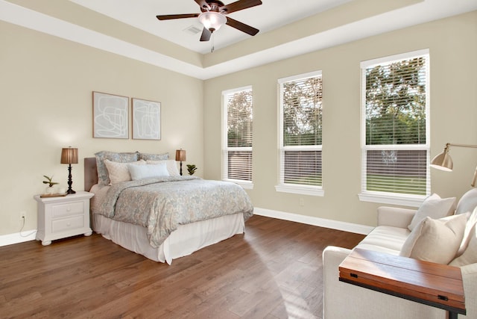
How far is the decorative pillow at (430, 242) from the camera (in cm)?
138.3
